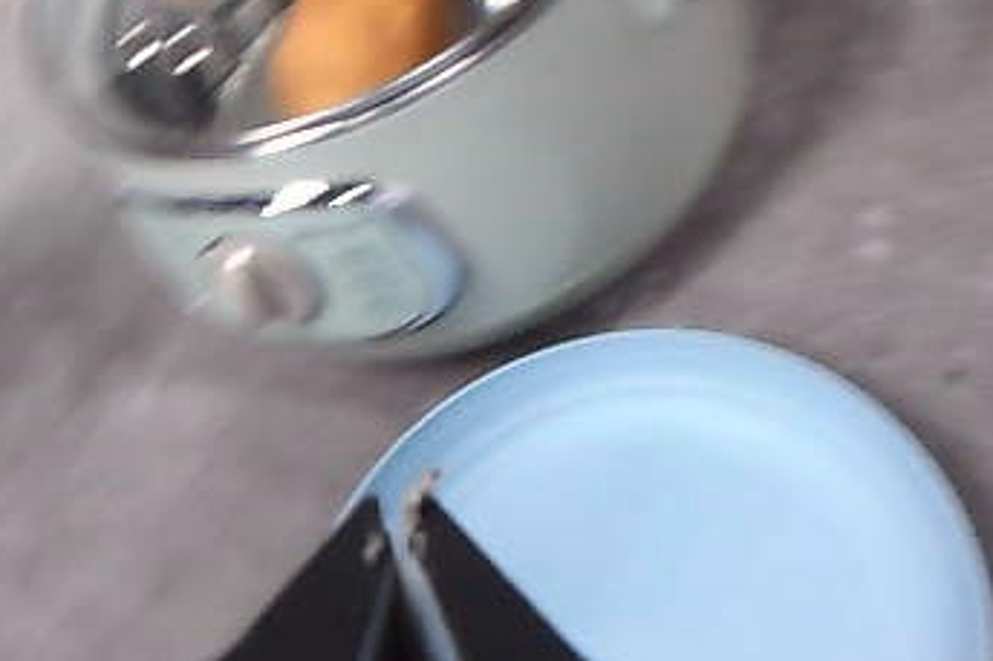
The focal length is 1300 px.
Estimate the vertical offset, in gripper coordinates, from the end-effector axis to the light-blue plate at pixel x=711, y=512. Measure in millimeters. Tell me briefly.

You'd move 140 mm down.

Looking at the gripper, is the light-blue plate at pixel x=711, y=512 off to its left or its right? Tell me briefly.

Pretty sure it's right.

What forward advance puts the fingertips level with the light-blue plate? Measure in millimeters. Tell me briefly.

The light-blue plate: 233 mm.

